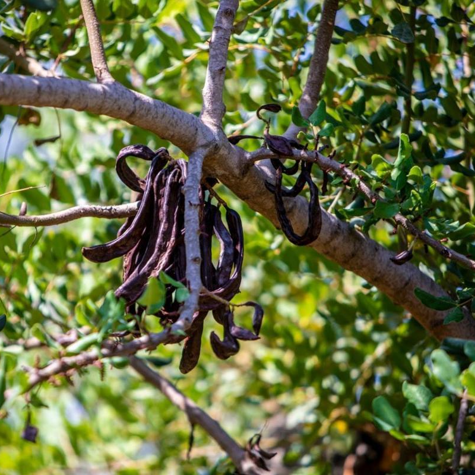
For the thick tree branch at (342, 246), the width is 4 centimetres.
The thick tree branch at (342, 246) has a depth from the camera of 124 centimetres.
